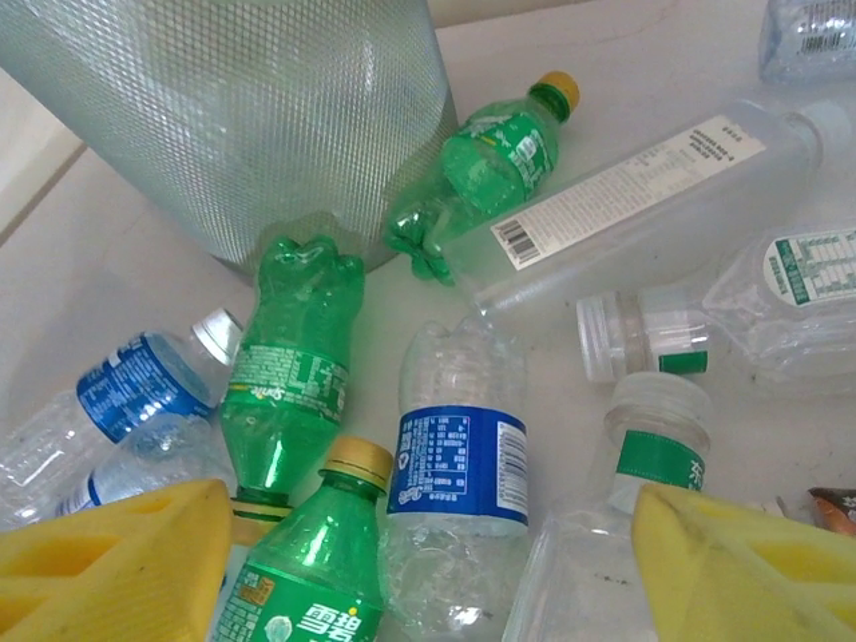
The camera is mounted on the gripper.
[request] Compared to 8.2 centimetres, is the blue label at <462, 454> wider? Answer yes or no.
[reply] no
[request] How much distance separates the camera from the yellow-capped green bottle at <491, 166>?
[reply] 29.5 centimetres
